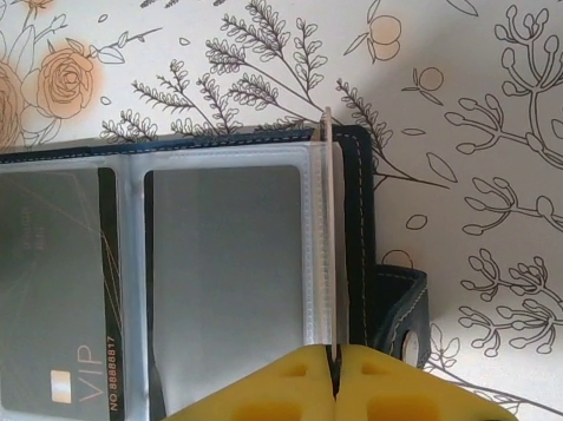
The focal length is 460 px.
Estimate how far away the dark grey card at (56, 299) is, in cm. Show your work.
Real span ≈ 8.5 cm
Endpoints: (51, 171), (62, 415)
Apparent span = √((62 - 51)² + (415 - 171)²) = 244 px
Depth = focal length · real span / apparent span = 460 · 8.5 / 244 = 16.0 cm
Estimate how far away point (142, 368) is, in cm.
15.0
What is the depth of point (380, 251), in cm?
13.8
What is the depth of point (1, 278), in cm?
16.5
